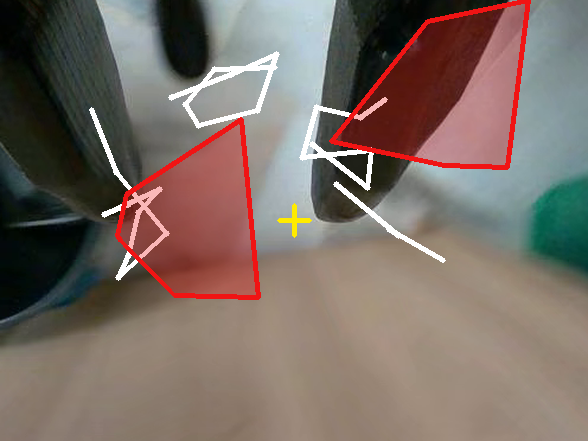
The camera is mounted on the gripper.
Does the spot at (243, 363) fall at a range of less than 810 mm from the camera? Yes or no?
yes
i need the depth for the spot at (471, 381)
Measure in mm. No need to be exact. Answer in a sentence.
In this image, the depth of the spot at (471, 381) is roughly 304 mm.
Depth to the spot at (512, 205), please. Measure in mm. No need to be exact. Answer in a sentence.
The z-distance from the camera to the spot at (512, 205) is 832 mm.
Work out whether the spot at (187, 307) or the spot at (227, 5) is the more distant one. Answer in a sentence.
Of the spot at (187, 307) and the spot at (227, 5), the camera is farther from the spot at (227, 5).
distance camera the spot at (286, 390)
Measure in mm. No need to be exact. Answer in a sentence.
From the viewpoint of this photo, the spot at (286, 390) is 319 mm away.
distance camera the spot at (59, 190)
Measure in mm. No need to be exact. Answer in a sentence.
By my estimate, the spot at (59, 190) is 74 mm from the camera.
